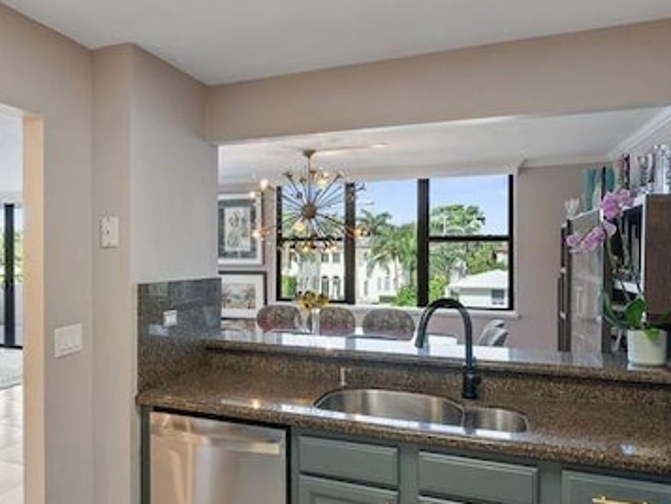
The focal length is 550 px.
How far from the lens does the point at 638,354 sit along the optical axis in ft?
8.12

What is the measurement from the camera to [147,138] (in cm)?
237

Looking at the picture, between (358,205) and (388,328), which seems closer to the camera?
(388,328)

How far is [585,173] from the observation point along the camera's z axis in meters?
5.42

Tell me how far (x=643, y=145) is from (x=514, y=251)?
181 centimetres

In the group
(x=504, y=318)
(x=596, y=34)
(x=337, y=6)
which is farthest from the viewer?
(x=504, y=318)

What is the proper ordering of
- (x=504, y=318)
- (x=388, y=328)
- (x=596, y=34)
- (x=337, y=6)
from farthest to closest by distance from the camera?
(x=504, y=318), (x=388, y=328), (x=596, y=34), (x=337, y=6)

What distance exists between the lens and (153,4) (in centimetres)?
193

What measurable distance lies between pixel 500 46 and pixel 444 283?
416 centimetres

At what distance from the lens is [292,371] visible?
8.99ft

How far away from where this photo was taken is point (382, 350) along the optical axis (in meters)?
2.68

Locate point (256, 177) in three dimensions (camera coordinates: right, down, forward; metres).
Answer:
(-0.99, -0.91, 6.69)

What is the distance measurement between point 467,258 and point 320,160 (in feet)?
6.45

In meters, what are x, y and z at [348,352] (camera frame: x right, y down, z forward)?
(0.05, 0.47, 2.63)

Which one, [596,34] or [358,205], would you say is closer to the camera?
[596,34]

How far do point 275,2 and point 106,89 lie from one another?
2.80 feet

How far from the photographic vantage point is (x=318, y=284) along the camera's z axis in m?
6.87

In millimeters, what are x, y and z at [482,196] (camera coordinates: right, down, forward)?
(1513, -591, 6343)

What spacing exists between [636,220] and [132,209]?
7.42ft

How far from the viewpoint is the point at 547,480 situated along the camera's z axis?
6.25 ft

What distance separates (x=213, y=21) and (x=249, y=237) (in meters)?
5.11

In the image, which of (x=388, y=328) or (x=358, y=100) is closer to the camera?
(x=358, y=100)

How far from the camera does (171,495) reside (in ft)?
7.37
